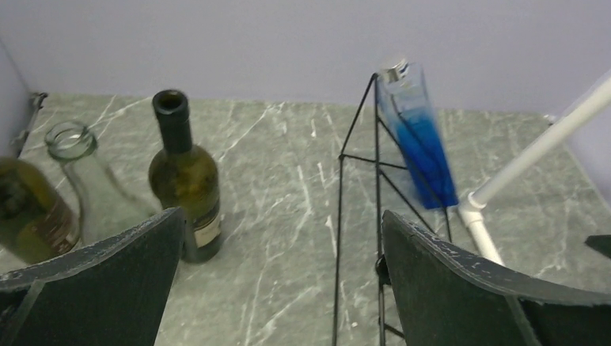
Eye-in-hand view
The surface at (215, 169) or the surface at (237, 28), farther from camera? Answer in a sentence. Checking the surface at (215, 169) against the surface at (237, 28), the farther from the camera turns out to be the surface at (237, 28).
How far is the surface at (328, 140) beyond the surface at (195, 239) as seen from the camera? (in inches) Answer in a sentence. In this image, the surface at (328, 140) is behind the surface at (195, 239) by roughly 10.3 in.
I'd like the distance from the camera to the surface at (209, 146). (in inches) Answer in a sentence. The distance from the camera to the surface at (209, 146) is 24.5 in.
Given the surface at (126, 14) and the surface at (412, 257), return the one closer to the camera. Answer in a sentence. Comparing the surface at (126, 14) with the surface at (412, 257), the nearer to the camera is the surface at (412, 257).
Quick check: how far is the surface at (328, 140) from the surface at (209, 146)? (in inches) Answer in a sentence. The real-world distance between the surface at (328, 140) and the surface at (209, 146) is approximately 9.1 in.
What's the spatial distance between the surface at (126, 14) and the surface at (195, 239)? (in inches) Answer in a sentence. From the surface at (126, 14) to the surface at (195, 239) it is 15.4 in.
If you measured straight from the surface at (237, 28) to the surface at (215, 169) with a ruler, what would you get? (in inches) Answer in a sentence. Going straight from the surface at (237, 28) to the surface at (215, 169) covers 12.8 in.
